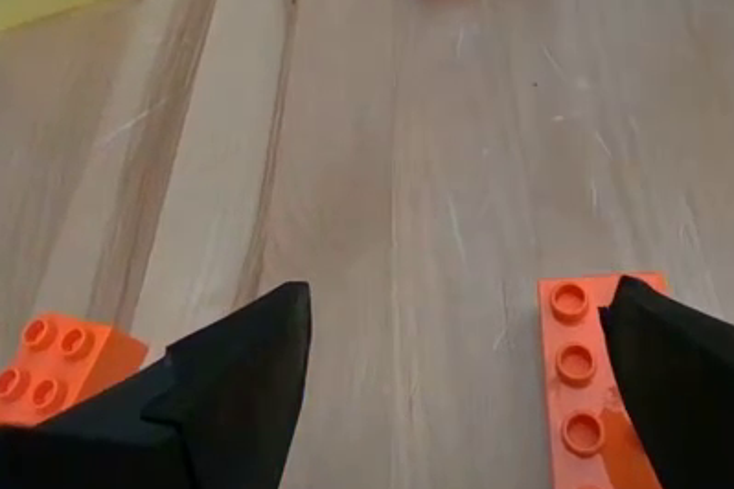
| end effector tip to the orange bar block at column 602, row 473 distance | 0.055 metres. |
